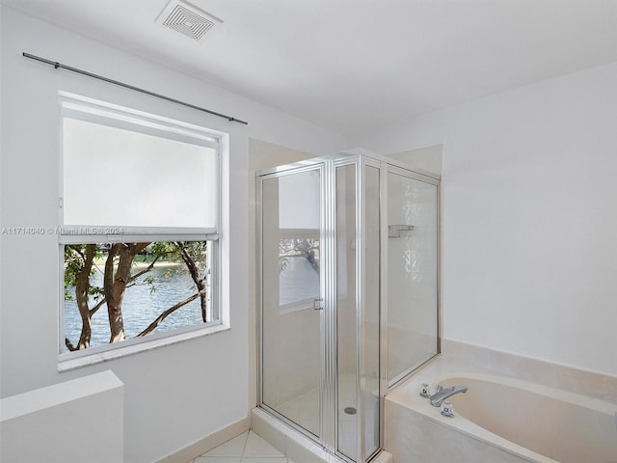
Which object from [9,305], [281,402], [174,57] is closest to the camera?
[9,305]

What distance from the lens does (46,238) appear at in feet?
5.01

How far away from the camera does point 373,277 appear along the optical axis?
74.4 inches

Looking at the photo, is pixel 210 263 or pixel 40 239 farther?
pixel 210 263

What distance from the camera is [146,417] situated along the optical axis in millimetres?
1838

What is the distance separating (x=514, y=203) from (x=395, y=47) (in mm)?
1276

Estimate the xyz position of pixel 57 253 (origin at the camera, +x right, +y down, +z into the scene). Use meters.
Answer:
(-1.17, 0.10, 1.56)

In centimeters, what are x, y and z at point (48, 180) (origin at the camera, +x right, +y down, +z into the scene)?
(-118, -23, 153)

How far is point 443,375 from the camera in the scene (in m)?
2.25

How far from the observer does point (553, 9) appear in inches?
56.9

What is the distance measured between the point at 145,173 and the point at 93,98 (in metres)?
0.43

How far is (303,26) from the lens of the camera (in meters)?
1.57

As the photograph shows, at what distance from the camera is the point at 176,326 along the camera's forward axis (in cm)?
209

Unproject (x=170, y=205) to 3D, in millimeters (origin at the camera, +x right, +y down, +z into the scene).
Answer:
(-837, -155, 2029)

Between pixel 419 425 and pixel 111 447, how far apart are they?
4.86 ft

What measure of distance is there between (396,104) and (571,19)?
1113 millimetres

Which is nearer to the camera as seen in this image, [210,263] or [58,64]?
[58,64]

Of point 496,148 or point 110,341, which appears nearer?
point 110,341

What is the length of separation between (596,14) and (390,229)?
1.35 metres

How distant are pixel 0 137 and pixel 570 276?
118 inches

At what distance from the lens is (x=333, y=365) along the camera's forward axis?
191 centimetres

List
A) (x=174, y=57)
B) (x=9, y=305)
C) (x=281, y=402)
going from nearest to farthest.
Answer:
(x=9, y=305) < (x=174, y=57) < (x=281, y=402)

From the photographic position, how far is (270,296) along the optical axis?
7.61ft
